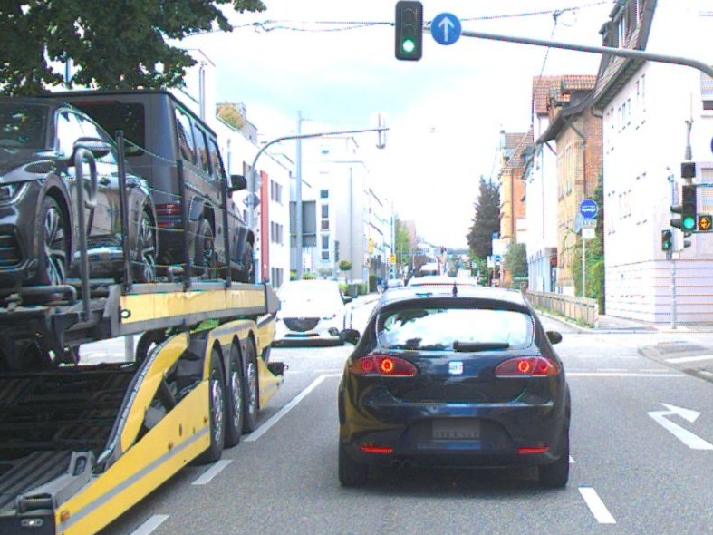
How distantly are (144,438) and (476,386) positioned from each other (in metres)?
2.25

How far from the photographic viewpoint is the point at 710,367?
2333 centimetres

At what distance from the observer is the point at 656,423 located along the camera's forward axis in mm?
15624

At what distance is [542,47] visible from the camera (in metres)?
27.2

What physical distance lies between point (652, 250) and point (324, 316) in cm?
1344

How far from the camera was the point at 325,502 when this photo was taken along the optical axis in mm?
10160

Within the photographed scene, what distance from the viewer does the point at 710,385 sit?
68.4 ft

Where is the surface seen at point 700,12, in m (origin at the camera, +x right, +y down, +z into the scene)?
(10.06, -7.13, 42.15)

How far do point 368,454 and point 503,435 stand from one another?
39.0 inches

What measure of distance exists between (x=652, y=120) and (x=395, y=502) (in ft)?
112

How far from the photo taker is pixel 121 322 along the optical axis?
9.40 metres

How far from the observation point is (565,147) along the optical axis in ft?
239

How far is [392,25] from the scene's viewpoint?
2742 cm

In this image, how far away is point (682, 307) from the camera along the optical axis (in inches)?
1655

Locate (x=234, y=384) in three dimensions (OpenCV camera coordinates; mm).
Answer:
(-1134, 1052, 13930)

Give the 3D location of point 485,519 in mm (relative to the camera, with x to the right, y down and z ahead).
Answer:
(828, 1543, 9396)

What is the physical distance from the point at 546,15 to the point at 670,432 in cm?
2300
